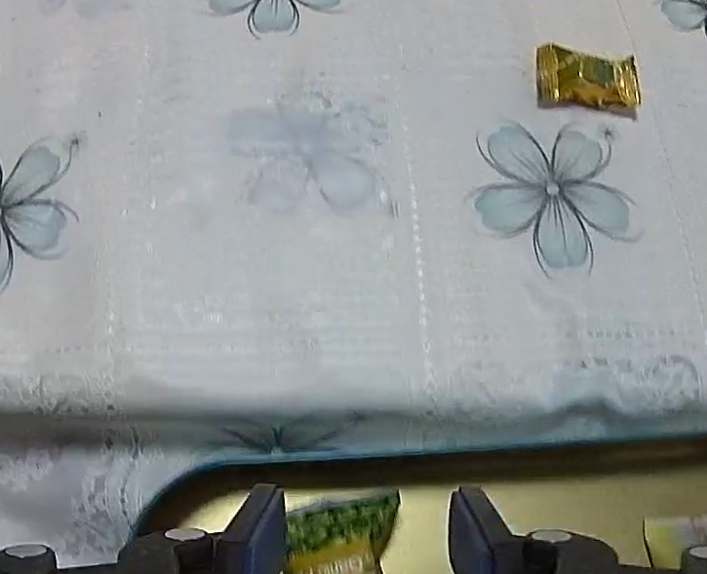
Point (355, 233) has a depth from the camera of 30.2cm.
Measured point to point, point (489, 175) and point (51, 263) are 19.4cm apart.
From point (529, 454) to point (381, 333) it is 7.5cm.
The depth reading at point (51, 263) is 29.4cm.
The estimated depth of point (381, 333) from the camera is 28.4cm.
